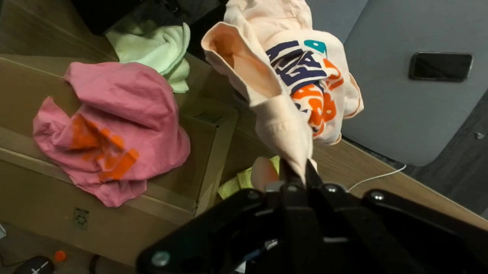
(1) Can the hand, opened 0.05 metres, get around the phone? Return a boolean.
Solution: False
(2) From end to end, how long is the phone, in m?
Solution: About 0.16 metres.
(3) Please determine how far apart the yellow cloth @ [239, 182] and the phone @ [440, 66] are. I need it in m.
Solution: About 0.66 metres.
